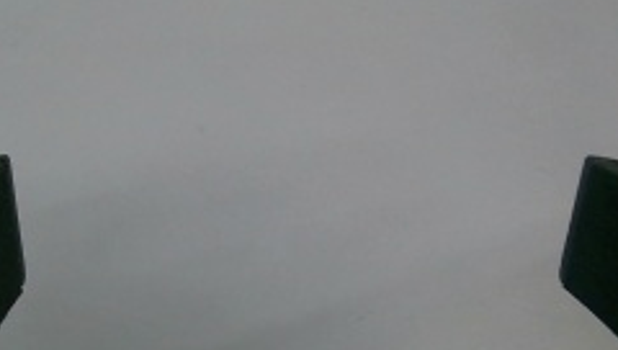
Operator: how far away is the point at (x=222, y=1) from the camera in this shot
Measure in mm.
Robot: The point at (x=222, y=1) sits about 225 mm away.
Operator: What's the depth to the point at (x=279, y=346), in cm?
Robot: It's roughly 15.5 cm from the lens.
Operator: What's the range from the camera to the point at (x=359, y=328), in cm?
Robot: Looks like 16.7 cm.
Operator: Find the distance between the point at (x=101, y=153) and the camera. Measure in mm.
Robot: 167 mm, roughly.
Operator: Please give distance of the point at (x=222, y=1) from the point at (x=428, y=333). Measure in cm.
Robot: Roughly 14.8 cm.
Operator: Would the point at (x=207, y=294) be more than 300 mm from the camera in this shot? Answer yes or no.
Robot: no
